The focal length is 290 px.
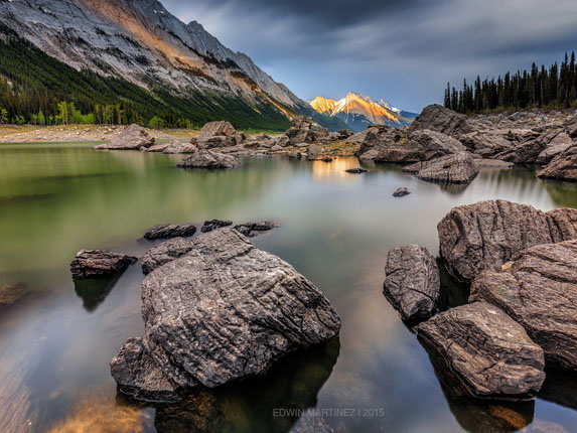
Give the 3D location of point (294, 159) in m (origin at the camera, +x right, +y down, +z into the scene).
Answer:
(1.06, -11.18, 56.21)

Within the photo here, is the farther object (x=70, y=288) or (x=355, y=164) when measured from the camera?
(x=355, y=164)

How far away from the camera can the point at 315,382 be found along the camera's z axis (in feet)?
21.6

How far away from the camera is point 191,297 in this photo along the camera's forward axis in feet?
23.5

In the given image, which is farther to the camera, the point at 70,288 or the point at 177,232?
the point at 177,232

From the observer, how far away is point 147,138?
3069 inches

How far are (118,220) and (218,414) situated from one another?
15.0 m

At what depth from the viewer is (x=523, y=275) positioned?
26.1ft

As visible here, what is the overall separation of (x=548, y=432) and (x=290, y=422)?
189 inches

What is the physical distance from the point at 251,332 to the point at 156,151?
72.7m

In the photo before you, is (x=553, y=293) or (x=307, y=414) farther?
(x=553, y=293)

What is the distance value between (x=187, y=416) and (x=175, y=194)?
2112 cm

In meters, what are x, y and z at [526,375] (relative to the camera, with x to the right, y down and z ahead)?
(4.79, 3.20, 5.97)

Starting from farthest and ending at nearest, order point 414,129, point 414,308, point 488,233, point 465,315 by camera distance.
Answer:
point 414,129
point 488,233
point 414,308
point 465,315

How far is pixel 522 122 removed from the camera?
7641 cm

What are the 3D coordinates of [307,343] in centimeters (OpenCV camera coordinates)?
(47, 325, 733)

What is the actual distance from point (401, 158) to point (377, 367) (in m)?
45.2

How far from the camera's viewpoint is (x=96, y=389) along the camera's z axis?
6.07m

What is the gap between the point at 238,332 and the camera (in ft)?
21.0

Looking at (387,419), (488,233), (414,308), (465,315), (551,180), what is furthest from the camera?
(551,180)

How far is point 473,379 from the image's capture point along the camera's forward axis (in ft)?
20.2

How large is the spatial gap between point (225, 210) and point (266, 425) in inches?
604

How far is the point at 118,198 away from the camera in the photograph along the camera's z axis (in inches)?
887
